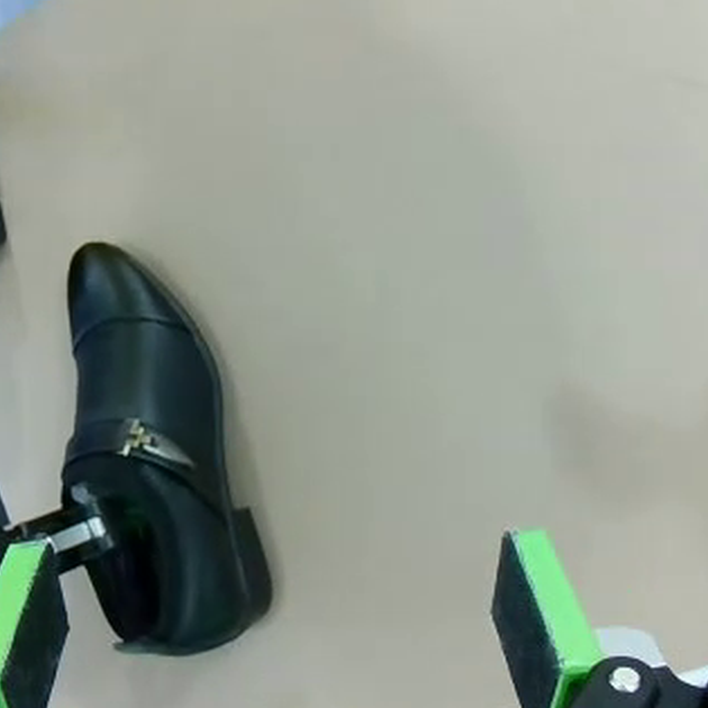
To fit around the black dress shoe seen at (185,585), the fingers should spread 9.9 centimeters.
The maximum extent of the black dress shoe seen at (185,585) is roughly 26.6 centimeters.
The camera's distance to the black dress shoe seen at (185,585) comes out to 44.7 centimeters.
